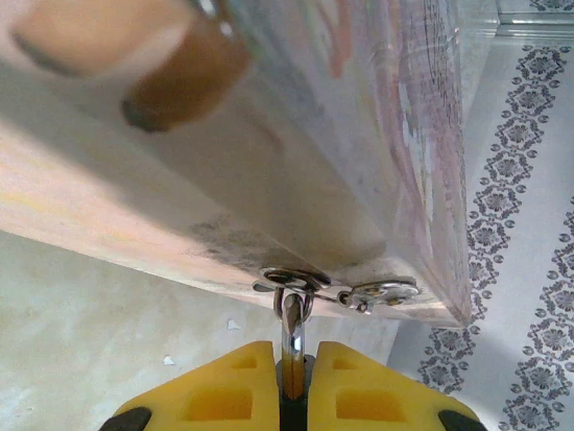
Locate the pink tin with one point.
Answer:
(359, 119)

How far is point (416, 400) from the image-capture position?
66mm

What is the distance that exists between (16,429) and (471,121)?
0.737 m

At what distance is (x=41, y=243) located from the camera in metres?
0.153

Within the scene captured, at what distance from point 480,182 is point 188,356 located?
60.0cm

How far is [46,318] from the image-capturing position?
0.538 ft

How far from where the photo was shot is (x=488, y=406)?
617mm

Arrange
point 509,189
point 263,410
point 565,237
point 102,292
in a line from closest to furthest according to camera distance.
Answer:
point 263,410, point 102,292, point 565,237, point 509,189

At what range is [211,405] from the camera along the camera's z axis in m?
0.072

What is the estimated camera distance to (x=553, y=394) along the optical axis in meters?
0.582

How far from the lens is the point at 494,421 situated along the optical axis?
610mm

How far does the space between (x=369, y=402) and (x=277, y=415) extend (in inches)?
0.74

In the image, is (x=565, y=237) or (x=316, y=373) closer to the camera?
(x=316, y=373)

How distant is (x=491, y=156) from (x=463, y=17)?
26.6 centimetres

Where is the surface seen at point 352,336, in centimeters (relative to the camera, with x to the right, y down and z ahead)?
(7.5, 13.9, 47.1)

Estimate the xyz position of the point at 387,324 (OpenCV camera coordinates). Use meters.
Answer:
(0.143, 0.154, 0.580)

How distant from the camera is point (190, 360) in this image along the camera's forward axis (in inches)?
9.64

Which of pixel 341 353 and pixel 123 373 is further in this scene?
pixel 123 373
